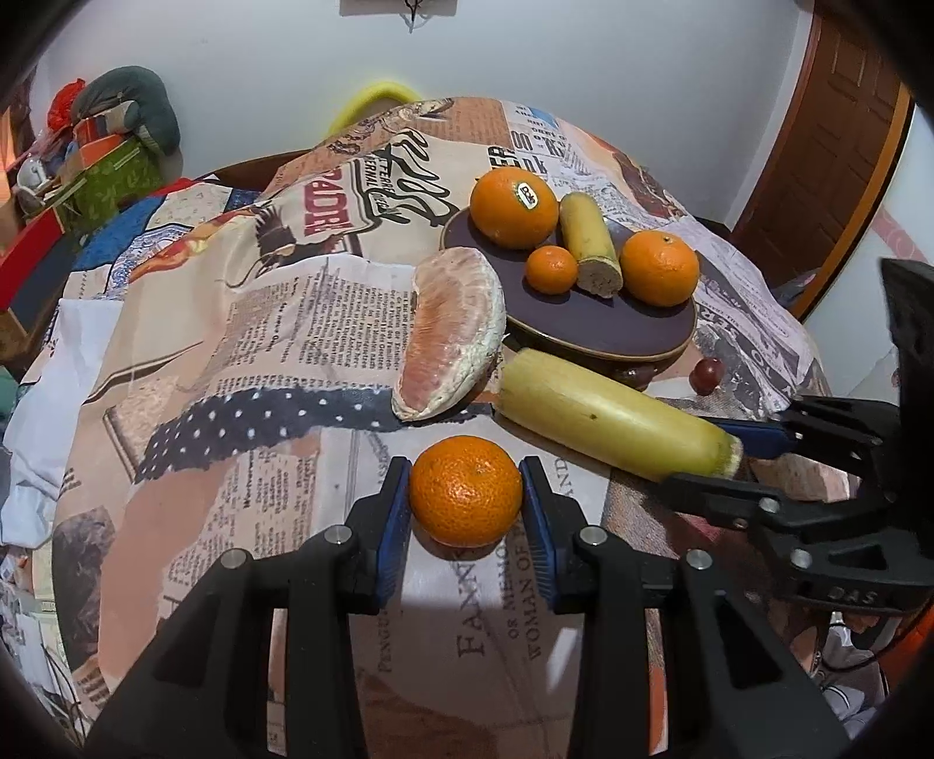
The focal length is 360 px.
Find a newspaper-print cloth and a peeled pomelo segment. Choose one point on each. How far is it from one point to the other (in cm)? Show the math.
Newspaper-print cloth: at (238, 417), depth ≈ 13.8 cm
Peeled pomelo segment: at (459, 327), depth ≈ 16.2 cm
Gap across the image ≈ 10.8 cm
Depth gap = 16.2 - 13.8 = 2.4 cm
Total distance = √(gap across the image² + depth gap²) = √(10.8² + 2.4²) = 11.1 cm
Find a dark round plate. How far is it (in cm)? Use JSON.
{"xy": [620, 327], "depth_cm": 21.6}
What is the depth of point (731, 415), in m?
0.18
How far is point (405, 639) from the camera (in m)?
0.10
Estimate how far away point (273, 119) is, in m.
0.96
